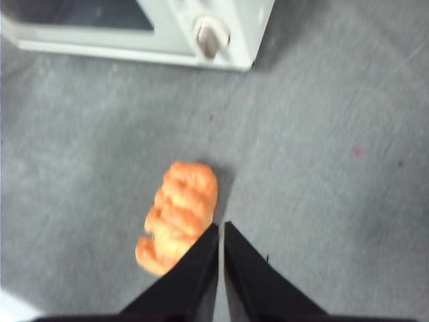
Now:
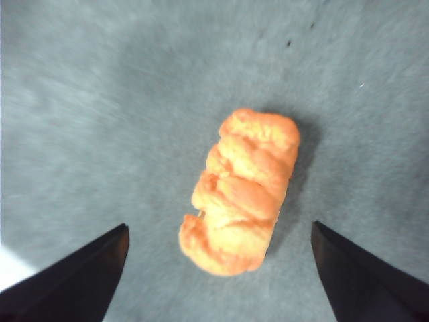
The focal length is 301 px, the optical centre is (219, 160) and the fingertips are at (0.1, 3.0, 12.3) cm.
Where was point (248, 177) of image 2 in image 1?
[181, 207]
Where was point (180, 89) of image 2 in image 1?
[138, 152]
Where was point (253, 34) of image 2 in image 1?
[188, 113]
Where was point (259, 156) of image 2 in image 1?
[188, 192]
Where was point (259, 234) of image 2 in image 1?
[188, 243]
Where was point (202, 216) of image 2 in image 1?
[153, 239]
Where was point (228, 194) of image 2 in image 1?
[168, 219]
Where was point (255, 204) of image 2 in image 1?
[186, 224]
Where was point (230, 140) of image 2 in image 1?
[169, 183]
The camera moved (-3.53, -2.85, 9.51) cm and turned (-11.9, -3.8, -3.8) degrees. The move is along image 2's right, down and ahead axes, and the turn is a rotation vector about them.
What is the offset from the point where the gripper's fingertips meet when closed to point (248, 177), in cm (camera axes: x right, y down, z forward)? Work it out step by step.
Same point in image 1: (181, 207)
Lens distortion: small
Without the rotation = (181, 207) rotated by (11.9, 3.8, 3.8) degrees = (201, 142)
Parallax in x = 201 − 248 = -47 px
Pixels from centre = 201 − 219 = -18 px
Depth = (focal length × move right − pixels from centre × move ahead) ÷ parallax = (301 × (-3.53) − (-18) × 9.51) ÷ (-47) = (-1062.53 − (-171.18)) ÷ (-47) = -891.35 ÷ (-47) = 19.0 cm
Right of the camera = (x − centre x) × depth ÷ focal length = (248 − 219) × 19.0 ÷ 301 = 1.8 cm
Down from the camera = (y − centre y) × depth ÷ focal length = (177 − 160) × 19.0 ÷ 301 = 1.1 cm
Offset = (right, down, depth) − fingertips = (1.8, 1.1, 19.0) − (0.1, 3.0, 12.3) = (1.7, -1.9, 6.7) cm
If I closed now, would that point be between the fingertips? no
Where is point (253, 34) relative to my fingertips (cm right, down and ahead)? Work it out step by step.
Same point in image 1: (188, 113)
Lens distortion: small
Without the rotation = (188, 113) rotated by (11.9, 3.8, 3.8) degrees = (212, 45)
Parallax in x = 212 − 253 = -41 px
Pixels from centre = 212 − 219 = -7 px
Depth = (focal length × move right − pixels from centre × move ahead) ÷ parallax = (301 × (-3.53) − (-7) × 9.51) ÷ (-41) = (-1062.53 − (-66.57)) ÷ (-41) = -995.96 ÷ (-41) = 24.3 cm
Right of the camera = (x − centre x) × depth ÷ focal length = (253 − 219) × 24.3 ÷ 301 = 2.7 cm
Down from the camera = (y − centre y) × depth ÷ focal length = (34 − 160) × 24.3 ÷ 301 = -10.2 cm
Offset = (right, down, depth) − fingertips = (2.7, -10.2, 24.3) − (0.1, 3.0, 12.3) = (2.6, -13.2, 12.0) cm
If I closed now, would that point be between the fingertips? no
